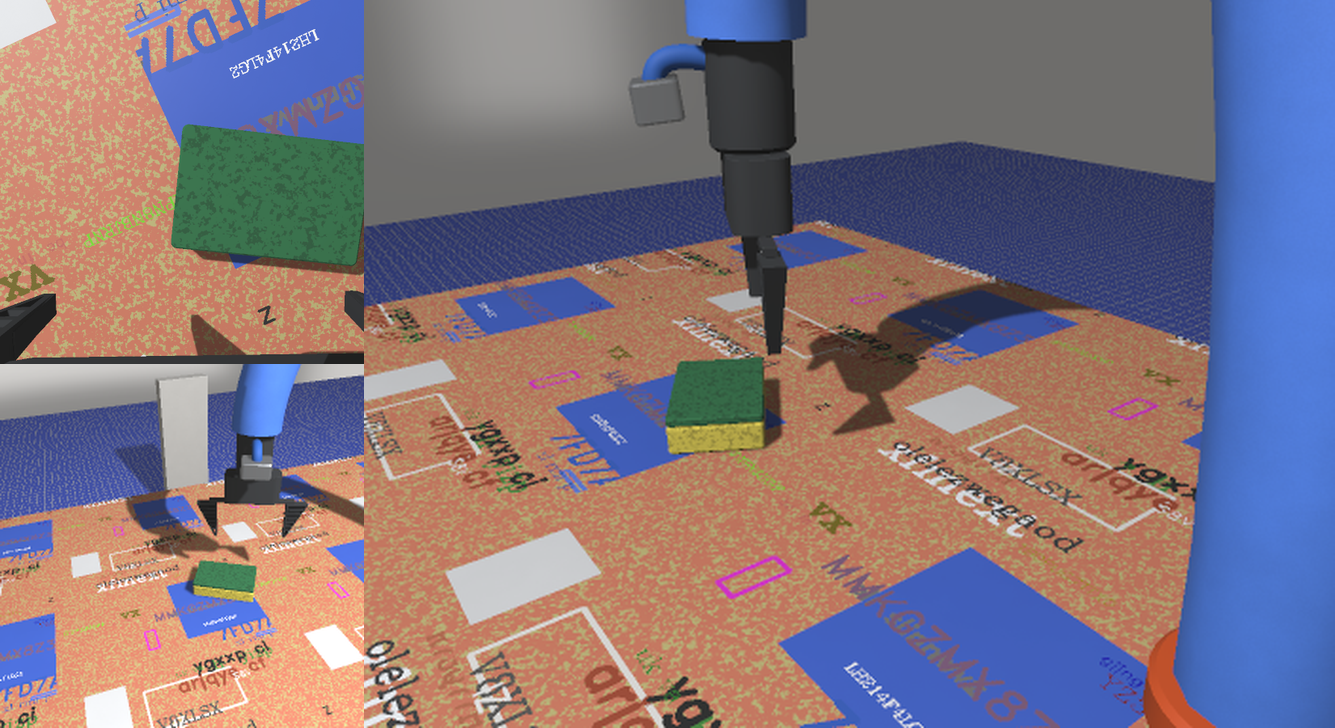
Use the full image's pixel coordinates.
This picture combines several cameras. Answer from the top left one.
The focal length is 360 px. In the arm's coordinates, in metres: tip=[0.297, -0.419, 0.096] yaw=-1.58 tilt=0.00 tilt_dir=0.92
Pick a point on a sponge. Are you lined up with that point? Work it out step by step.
Sponge: at (270, 195)
Spot straight below the gripper: (202, 245)
Gap right in the image ≈ 0.037 m
Gap up in the image ≈ 0.034 m
Image right, in the arm's axes = (cos(yaw), sin(yaw)) = (cos(-1.58), sin(-1.58)) = (-0.009, -1.000)
Image up, in the arm's axes = (-sin(yaw), cos(yaw)) = (1.000, -0.009)
Move = gap right × image right + gap up × image up = 0.037 × (-0.009, -1.000) + 0.034 × (1.000, -0.009) = (0.034, -0.037) m
Goal = tip + move = (0.297, -0.419) + (0.034, -0.037) = (0.331, -0.456) m
Distance to move = √(0.034² + (-0.037)²) = 0.050 m
Lined up (within 0.02 m)? 0.050 ≥ 0.02, so no
